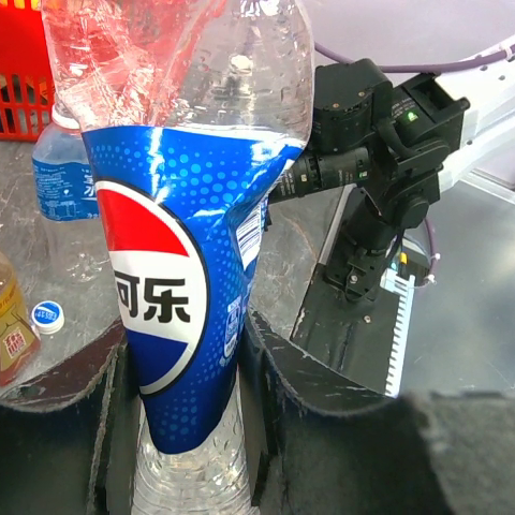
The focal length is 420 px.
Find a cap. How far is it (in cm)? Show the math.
Pixel: (47, 317)
Edge pixels: (41, 302), (55, 332)
Size in pixels = √((55 − 41)² + (332 − 302)²) = 33 px
Real size ≈ 3.3 cm
Distance from the camera = focal length × real size / size in pixels = 420 × 3.3 / 33 = 42.0 cm
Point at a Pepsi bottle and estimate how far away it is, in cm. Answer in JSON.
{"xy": [188, 93], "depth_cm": 9.7}
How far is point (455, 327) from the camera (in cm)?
52.3
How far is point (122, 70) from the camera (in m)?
0.099
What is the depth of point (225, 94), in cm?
9.7
